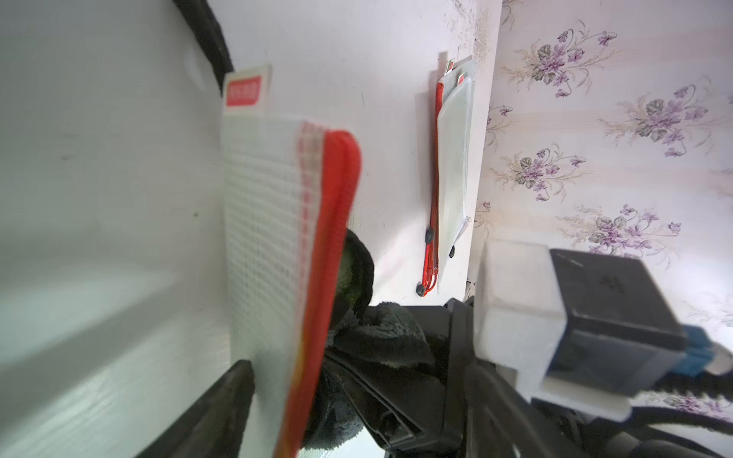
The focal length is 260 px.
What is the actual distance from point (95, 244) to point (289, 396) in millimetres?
73

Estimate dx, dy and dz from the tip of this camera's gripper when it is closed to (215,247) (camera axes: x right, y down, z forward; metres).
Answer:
(-0.062, -0.042, 0.012)

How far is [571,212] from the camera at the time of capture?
60.1 cm

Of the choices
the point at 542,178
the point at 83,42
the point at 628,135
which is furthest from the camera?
the point at 542,178

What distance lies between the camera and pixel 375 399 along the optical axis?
0.150m

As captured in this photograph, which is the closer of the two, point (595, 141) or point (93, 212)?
point (93, 212)

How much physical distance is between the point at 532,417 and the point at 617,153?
698 mm

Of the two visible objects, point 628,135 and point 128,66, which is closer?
point 128,66

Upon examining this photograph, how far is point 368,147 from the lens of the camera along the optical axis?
7.23 inches

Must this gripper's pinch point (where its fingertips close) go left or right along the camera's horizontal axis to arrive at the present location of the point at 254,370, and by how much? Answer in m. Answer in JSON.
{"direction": "left", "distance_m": 0.037}

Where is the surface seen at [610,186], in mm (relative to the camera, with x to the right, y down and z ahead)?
(532, -79, 549)

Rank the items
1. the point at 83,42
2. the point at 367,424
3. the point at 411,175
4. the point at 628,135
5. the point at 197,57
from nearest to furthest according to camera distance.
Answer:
the point at 83,42 → the point at 197,57 → the point at 367,424 → the point at 411,175 → the point at 628,135

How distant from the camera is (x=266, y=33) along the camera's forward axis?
0.355 ft

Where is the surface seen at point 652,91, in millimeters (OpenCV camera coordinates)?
(542, -237, 478)

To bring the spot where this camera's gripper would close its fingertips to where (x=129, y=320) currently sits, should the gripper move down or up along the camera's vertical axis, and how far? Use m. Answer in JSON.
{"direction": "up", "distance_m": 0.020}

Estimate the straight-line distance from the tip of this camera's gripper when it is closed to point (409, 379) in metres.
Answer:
0.048

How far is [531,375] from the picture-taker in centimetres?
8.9

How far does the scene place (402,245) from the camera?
268mm

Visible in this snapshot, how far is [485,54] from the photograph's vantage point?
1.405 ft

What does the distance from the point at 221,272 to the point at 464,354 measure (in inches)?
5.01

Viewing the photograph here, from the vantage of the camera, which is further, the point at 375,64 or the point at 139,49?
the point at 375,64

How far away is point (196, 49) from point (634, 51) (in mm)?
734

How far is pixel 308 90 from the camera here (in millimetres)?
131

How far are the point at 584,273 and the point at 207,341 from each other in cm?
15.0

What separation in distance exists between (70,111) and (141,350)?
0.247 feet

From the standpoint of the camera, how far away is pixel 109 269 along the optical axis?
8.1cm

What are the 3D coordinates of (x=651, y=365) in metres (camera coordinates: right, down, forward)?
(0.086, 0.039, 0.077)
